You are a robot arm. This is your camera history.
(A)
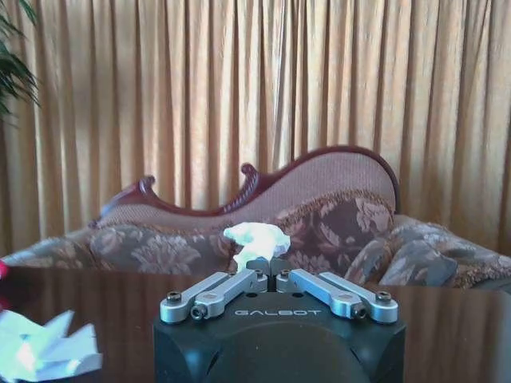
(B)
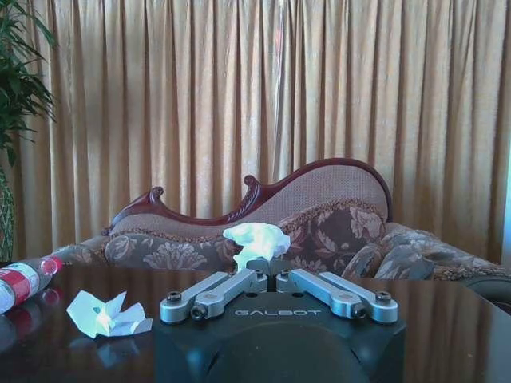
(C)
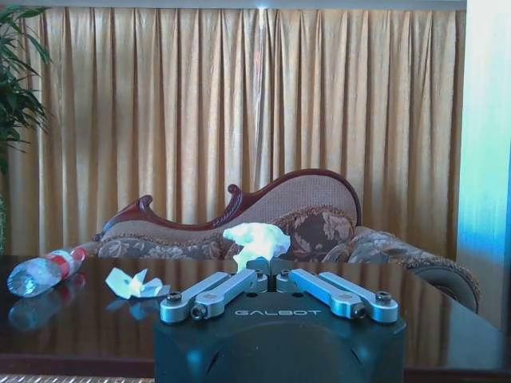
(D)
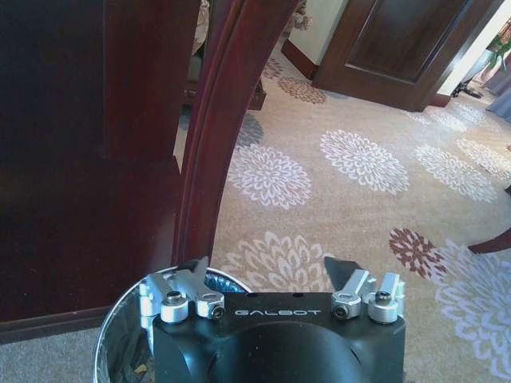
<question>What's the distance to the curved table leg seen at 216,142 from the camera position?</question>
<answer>about 0.47 m</answer>
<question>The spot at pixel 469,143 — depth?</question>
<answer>about 2.02 m</answer>
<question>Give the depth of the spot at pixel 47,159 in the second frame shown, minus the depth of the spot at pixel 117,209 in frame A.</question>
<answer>0.76 m</answer>
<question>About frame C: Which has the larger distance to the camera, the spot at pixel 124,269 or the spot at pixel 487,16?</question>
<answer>the spot at pixel 487,16</answer>
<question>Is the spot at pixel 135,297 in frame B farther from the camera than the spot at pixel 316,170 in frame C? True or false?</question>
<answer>false</answer>
